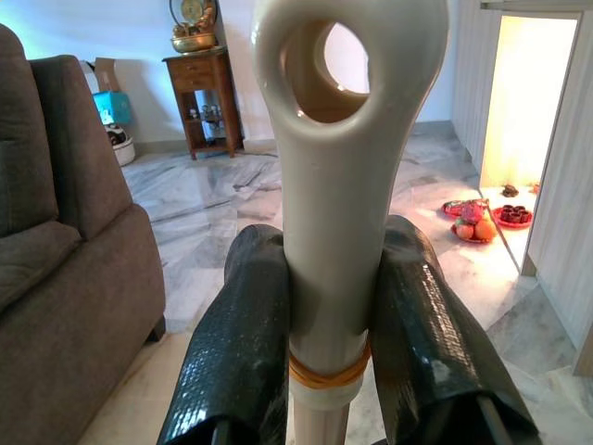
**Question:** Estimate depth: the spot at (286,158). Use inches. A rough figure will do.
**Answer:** About 3 inches.

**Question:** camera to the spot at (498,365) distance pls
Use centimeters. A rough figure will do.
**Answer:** About 6 centimeters.

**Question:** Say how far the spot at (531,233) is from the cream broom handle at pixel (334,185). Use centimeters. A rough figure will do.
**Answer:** About 127 centimeters.

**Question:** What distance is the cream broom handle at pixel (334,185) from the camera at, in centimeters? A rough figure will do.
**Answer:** About 6 centimeters.

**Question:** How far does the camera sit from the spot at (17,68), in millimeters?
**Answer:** About 783 millimeters.

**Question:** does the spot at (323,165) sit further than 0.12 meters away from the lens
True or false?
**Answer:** False.

